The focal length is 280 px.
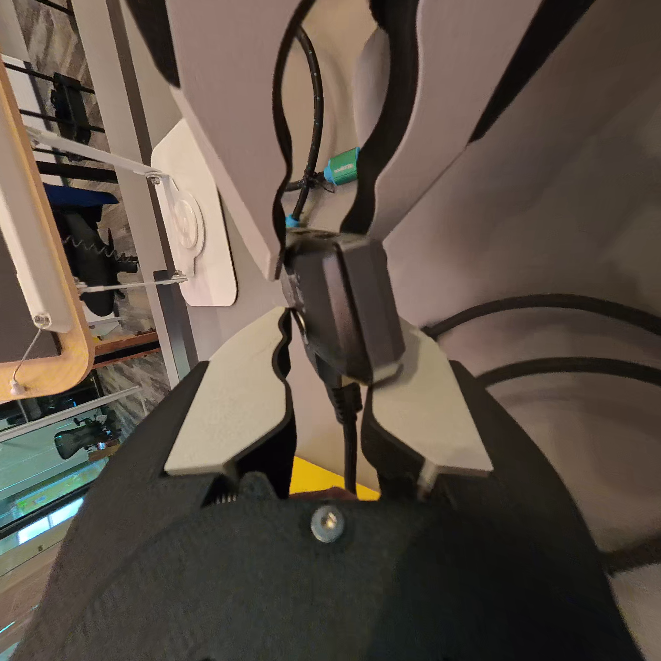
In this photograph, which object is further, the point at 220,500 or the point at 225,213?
the point at 225,213

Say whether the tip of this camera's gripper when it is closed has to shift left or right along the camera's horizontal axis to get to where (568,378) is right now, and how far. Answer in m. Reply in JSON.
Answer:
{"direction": "right", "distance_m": 0.136}

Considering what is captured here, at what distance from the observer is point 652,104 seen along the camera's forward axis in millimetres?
117

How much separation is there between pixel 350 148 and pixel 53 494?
6286 mm

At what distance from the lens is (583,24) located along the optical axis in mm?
123

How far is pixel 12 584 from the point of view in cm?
232.0

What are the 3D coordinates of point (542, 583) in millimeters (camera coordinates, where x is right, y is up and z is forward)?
(32, -39, 42)

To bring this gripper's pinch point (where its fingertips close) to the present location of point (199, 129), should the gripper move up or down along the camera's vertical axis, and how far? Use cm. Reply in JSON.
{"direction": "up", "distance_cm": 3.4}

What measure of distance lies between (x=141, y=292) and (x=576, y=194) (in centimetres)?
326.4

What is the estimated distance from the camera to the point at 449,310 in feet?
0.633

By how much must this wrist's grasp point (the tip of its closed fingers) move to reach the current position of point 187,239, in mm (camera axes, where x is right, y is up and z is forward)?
(-198, 116, 241)

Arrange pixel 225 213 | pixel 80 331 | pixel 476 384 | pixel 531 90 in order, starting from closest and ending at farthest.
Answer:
pixel 476 384 → pixel 531 90 → pixel 80 331 → pixel 225 213

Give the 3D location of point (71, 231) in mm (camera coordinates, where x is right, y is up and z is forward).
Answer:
(-1270, 486, 1361)

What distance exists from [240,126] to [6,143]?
31.1 centimetres

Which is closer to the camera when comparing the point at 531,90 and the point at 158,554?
the point at 158,554

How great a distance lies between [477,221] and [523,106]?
0.056m

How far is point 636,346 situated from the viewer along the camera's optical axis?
13.9cm

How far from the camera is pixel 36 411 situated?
4903mm

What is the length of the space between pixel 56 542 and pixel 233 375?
4055 mm

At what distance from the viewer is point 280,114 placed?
65mm

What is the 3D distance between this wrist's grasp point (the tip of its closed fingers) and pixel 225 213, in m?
0.263

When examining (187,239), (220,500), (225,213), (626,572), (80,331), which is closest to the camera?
(220,500)

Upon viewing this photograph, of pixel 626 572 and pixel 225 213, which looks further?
pixel 225 213

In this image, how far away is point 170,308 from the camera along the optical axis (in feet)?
1.708

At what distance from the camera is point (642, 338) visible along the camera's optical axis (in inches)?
5.37

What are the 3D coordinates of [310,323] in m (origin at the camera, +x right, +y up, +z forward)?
(-0.007, 0.002, 0.093)

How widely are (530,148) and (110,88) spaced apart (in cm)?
62.3
